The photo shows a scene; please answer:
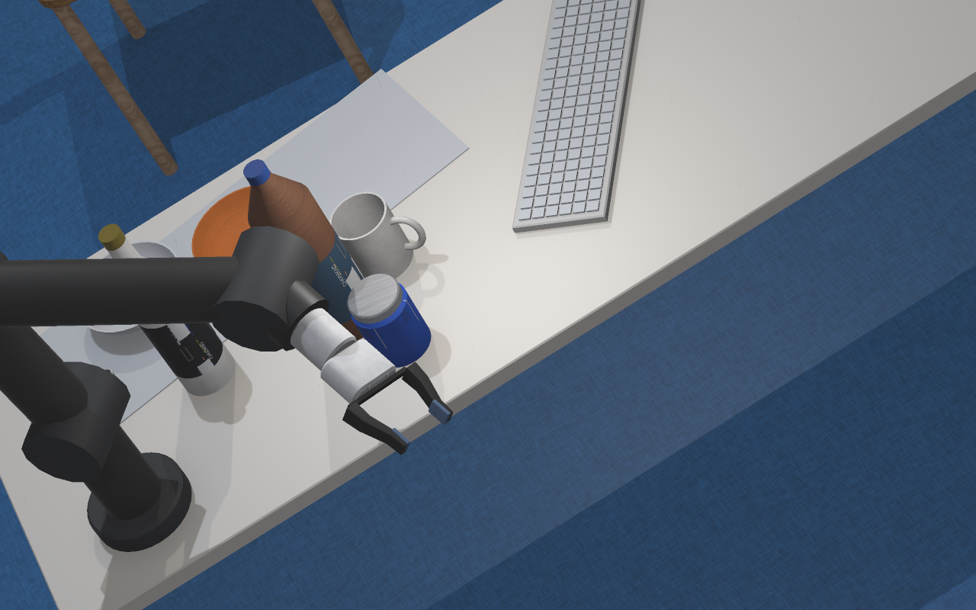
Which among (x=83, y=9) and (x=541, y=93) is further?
(x=83, y=9)

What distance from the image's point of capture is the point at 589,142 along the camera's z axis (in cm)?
391.1

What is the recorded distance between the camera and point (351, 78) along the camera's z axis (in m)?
5.12

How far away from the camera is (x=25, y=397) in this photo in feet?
11.74

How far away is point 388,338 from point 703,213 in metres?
0.43

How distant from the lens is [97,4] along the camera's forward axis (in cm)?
549.9

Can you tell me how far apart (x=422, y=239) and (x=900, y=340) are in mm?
837

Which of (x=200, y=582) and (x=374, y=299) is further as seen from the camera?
(x=200, y=582)

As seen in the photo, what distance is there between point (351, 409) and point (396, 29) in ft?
5.92

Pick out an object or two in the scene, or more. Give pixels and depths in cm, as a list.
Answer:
- jar [389,319]: 373.6 cm
- mug [375,235]: 384.8 cm

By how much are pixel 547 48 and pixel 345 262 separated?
0.48m

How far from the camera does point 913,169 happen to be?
452.5 cm

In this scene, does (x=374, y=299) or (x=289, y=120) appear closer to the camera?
(x=374, y=299)

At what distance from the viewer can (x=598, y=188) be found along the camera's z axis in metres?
3.86

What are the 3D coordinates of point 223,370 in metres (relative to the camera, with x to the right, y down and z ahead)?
(-0.350, 0.086, 3.886)

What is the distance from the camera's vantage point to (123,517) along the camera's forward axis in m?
3.76

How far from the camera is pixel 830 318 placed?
4403mm

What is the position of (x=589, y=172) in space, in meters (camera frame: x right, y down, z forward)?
(0.134, -0.174, 3.876)
